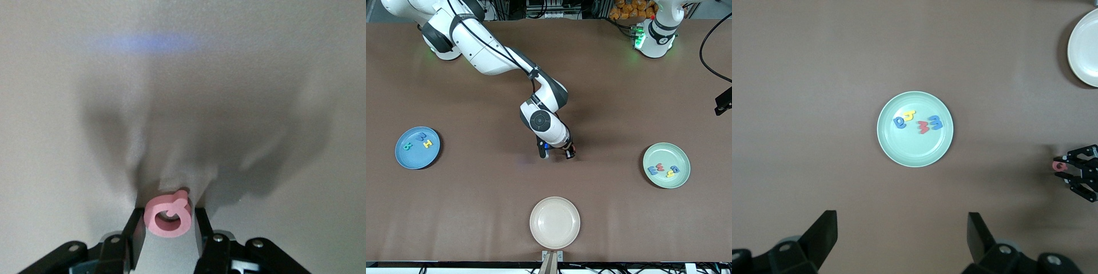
As the crow flies, the green plate located at column 915, row 154 to the spot at column 768, row 34 is 50 centimetres.
Measured from the camera, the green plate located at column 915, row 154 is 60 centimetres away.
In this image, the depth of the spot at column 934, row 108 is roughly 59 centimetres.
The spot at column 809, row 131 and the spot at column 996, row 132 sit about 51 centimetres from each other.
The camera's distance to the spot at column 809, row 131 comes out to 61 centimetres.
Measured from the camera, the spot at column 948, row 26 is 58 centimetres away.
